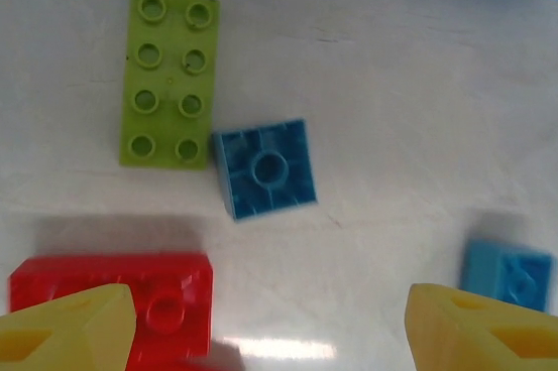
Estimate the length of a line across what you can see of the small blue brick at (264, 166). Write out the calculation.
Actual size ≈ 3.0 cm
Endpoints: (258, 128), (271, 211)
Apparent size = sqrt((271 - 258)^2 + (211 - 128)^2) = 84 px
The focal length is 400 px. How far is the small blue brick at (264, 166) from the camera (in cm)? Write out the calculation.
Depth = focal length * actual size / apparent size = 400 * 3.0 / 84 = 14.3 cm
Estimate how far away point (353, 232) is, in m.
0.177
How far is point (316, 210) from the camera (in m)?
0.171
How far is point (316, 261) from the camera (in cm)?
17.3
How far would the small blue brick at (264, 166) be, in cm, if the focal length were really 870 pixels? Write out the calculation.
Depth = focal length * actual size / apparent size = 870 * 3.0 / 84 = 31.1 cm
